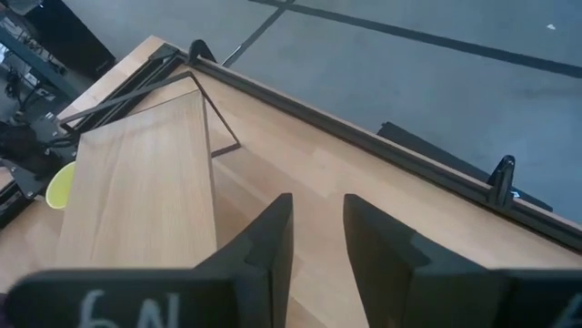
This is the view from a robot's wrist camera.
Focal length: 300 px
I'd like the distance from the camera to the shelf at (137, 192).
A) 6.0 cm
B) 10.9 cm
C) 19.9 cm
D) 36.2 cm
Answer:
D)
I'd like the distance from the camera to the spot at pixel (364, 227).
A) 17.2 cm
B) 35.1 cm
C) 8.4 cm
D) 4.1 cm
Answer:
C)
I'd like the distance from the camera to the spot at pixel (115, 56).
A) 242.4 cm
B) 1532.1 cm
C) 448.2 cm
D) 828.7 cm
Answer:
A)
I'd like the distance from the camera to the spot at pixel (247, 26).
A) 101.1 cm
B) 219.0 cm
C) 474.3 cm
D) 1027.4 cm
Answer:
B)
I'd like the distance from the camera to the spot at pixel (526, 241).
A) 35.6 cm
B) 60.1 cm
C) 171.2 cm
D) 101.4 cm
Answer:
A)
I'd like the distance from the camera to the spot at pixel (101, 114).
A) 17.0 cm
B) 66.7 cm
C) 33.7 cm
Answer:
B)
